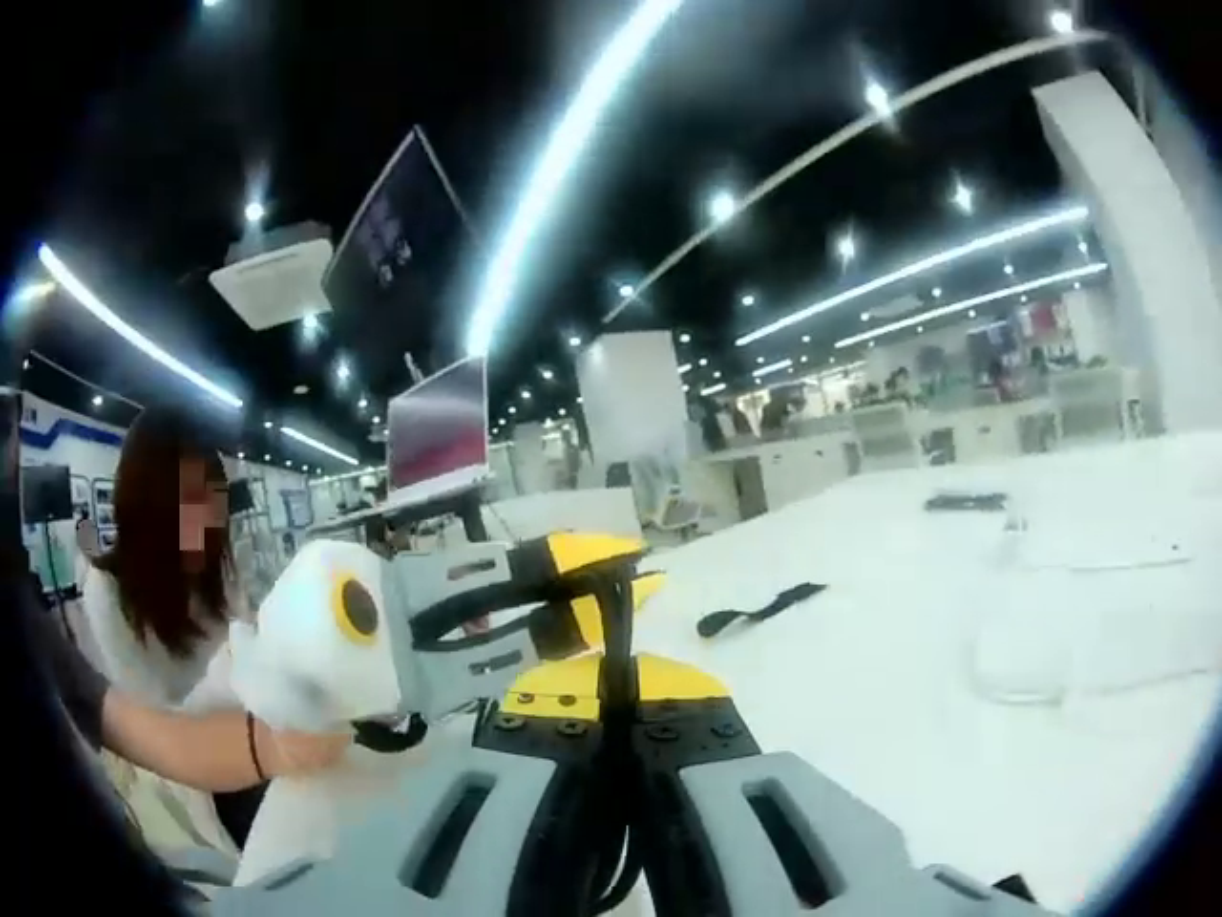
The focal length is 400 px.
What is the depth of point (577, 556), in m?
0.18
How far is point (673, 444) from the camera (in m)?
4.57
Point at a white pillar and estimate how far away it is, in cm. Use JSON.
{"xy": [634, 402], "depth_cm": 466.1}
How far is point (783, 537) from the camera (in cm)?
57.4
